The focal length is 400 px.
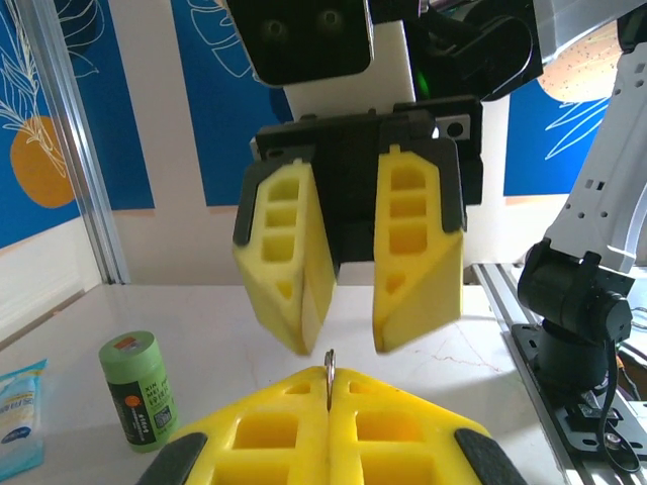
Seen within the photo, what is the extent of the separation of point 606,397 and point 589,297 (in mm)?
104

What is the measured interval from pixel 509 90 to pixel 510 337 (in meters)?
0.37

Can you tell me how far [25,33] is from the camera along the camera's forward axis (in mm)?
668

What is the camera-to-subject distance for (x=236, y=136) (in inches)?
28.30

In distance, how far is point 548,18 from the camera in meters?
0.24

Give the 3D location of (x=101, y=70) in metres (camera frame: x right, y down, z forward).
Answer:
(-0.406, -0.314, 0.718)

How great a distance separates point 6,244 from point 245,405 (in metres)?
0.74

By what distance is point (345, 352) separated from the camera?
50.7cm

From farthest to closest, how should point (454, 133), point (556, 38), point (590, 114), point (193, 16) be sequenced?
point (193, 16) > point (590, 114) > point (556, 38) > point (454, 133)

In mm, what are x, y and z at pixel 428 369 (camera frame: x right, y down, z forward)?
(121, 148, 462)

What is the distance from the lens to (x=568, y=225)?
36.6 centimetres

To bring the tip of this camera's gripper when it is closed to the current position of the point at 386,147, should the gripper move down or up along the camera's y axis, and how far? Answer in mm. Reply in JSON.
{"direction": "up", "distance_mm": 68}

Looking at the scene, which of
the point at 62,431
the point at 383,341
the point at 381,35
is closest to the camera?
the point at 383,341

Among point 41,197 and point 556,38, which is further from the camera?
point 41,197

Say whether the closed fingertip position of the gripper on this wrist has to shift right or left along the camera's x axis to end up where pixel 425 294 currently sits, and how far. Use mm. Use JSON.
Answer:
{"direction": "right", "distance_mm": 26}

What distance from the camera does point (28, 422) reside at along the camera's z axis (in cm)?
41.5

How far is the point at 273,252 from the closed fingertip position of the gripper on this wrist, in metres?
0.05

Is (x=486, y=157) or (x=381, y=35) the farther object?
(x=486, y=157)

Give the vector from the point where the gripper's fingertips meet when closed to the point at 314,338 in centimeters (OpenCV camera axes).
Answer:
(-0.4, -0.5, 3.0)

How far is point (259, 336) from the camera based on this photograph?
554 mm

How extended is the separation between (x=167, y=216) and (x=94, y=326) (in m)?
0.26

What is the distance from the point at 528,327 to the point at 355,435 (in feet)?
1.71

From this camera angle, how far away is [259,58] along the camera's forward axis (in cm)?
13.2

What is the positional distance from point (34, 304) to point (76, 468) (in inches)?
16.29

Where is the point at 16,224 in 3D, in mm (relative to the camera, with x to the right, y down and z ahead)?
(-505, -28, 646)

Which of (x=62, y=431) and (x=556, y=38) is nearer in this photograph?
(x=556, y=38)

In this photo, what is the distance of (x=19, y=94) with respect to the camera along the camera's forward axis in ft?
2.16
